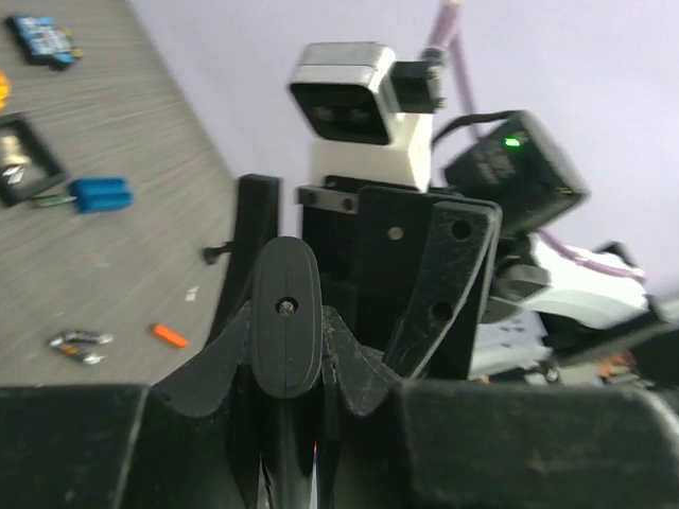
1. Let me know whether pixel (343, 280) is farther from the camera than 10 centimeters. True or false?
true
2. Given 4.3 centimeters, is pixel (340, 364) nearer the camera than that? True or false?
false
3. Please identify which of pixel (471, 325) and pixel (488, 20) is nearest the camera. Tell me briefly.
Pixel (471, 325) sits closer.
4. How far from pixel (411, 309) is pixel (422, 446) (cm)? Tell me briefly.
15.2 centimeters or so.
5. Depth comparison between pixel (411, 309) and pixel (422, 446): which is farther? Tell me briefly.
Looks like pixel (411, 309).
